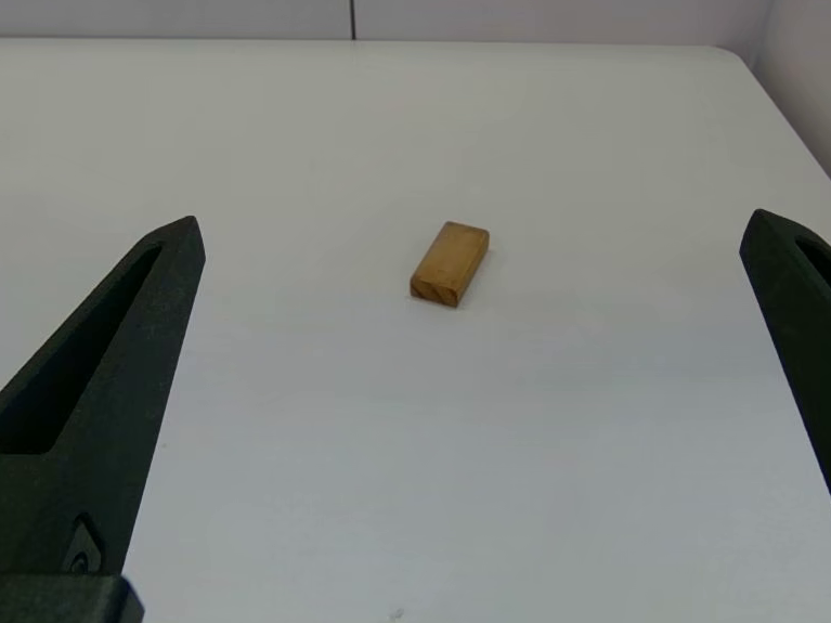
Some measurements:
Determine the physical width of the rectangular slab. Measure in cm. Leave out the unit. 3.0
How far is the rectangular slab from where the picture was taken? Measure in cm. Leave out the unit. 37.6
